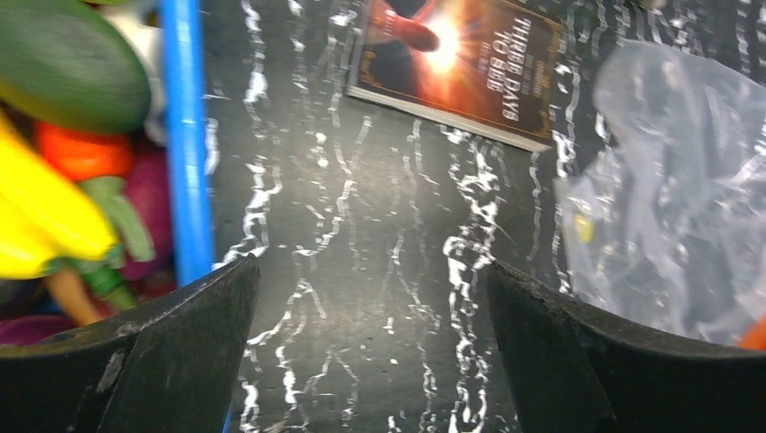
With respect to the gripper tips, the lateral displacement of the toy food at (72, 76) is 13.4 centimeters to the left.
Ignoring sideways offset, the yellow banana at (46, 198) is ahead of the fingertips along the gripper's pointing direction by 4.0 centimeters.
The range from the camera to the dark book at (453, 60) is 36.9 centimeters.
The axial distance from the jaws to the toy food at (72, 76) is 7.7 centimeters.
